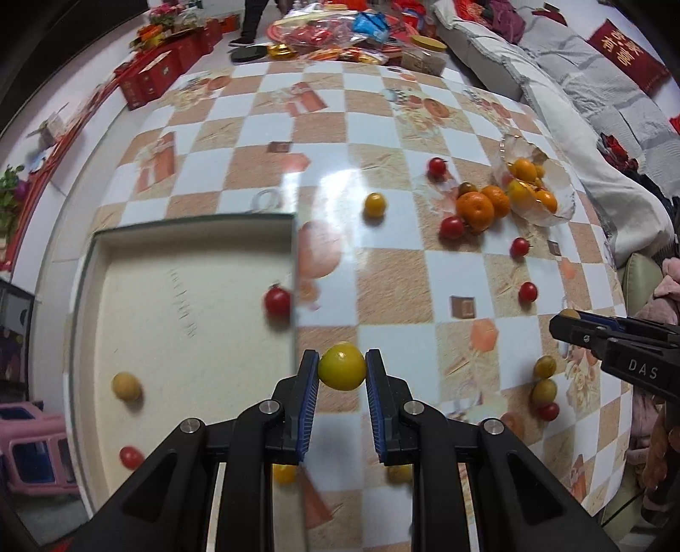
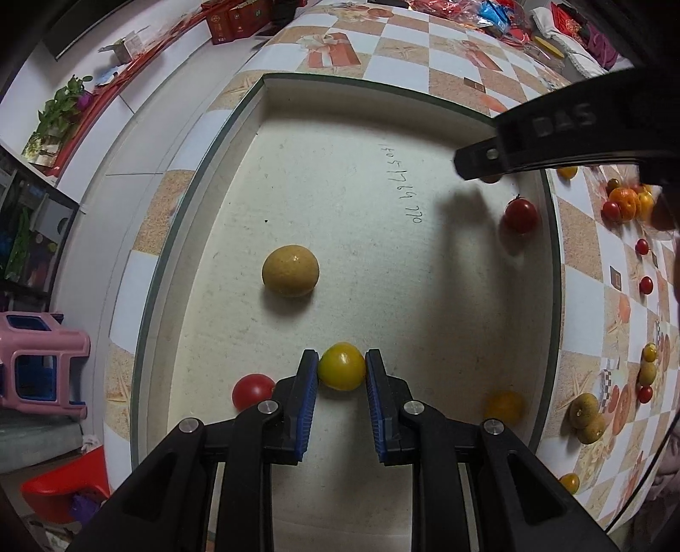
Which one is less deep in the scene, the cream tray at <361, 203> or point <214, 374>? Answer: Point <214, 374>
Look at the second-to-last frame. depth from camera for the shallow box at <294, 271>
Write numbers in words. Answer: Nineteen centimetres
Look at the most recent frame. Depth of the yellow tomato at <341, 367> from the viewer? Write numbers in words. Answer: Eleven centimetres
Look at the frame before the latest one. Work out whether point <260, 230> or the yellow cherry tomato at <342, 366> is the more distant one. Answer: Point <260, 230>
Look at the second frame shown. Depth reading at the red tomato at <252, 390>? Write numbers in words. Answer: Eleven centimetres
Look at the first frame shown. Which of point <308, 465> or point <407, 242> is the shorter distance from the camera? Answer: Point <308, 465>
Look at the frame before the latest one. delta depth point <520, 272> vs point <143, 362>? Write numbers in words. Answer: Six centimetres
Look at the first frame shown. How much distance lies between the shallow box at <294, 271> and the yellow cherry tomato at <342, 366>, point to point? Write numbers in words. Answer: Ten centimetres
